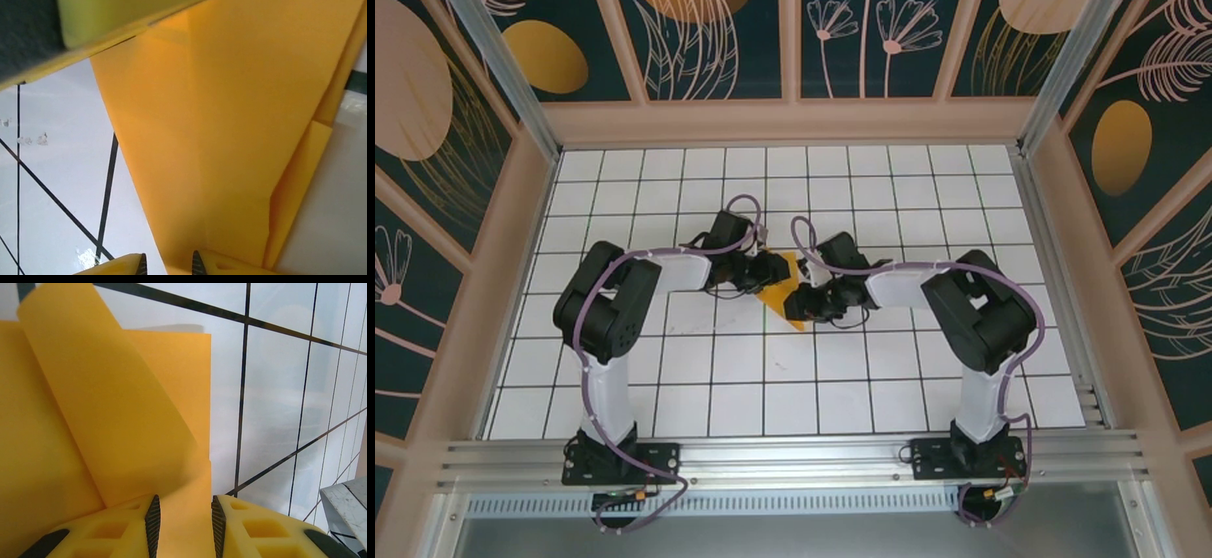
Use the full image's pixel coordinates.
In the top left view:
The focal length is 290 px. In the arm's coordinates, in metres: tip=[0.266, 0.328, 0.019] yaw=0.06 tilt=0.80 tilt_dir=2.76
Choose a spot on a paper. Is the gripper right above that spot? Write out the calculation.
Paper: at (237, 130)
Where the gripper would land: (186, 258)
Gap right in the image ~ 0.020 m
Gap up in the image ~ 0.045 m
Image right, in the arm's axes = (cos(yaw), sin(yaw)) = (cos(0.06), sin(0.06)) = (0.998, 0.060)
Image up, in the arm's axes = (-sin(yaw), cos(yaw)) = (-0.060, 0.998)
Move = gap right * image right + gap up * image up = 0.020 * (0.998, 0.060) + 0.045 * (-0.060, 0.998) = (0.017, 0.046) m
Goal = tip + move = (0.266, 0.328) + (0.017, 0.046) = (0.283, 0.374) m
Length of the move = sqrt(0.017**2 + 0.046**2) = 0.049 m
Lined up (within 0.02 m)? 0.049 >= 0.02, so no
